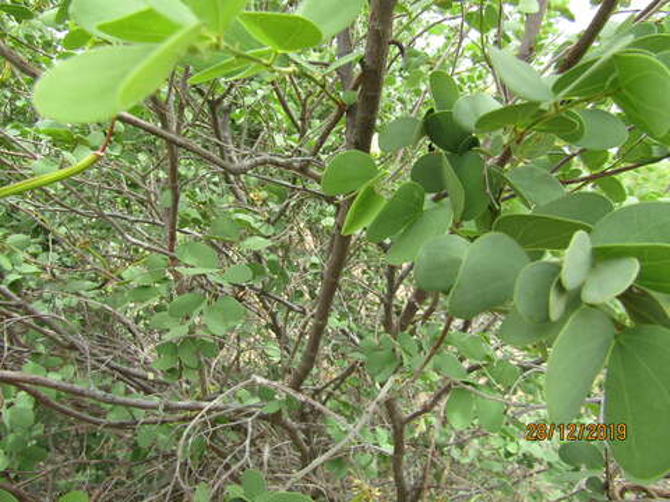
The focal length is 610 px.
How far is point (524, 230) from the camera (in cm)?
29.6
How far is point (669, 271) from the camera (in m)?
0.26
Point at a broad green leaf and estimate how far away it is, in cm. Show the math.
Position in the image: (577, 361)
Edges: (554, 421), (596, 310)
Size in the image = √((596 − 554)² + (421 − 310)²) = 119 px
Physical size ≈ 5.2 cm
Distance = focal length × physical size ÷ size in the image = 610 × 5.2 ÷ 119 = 26.7 cm
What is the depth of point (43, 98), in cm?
22.2
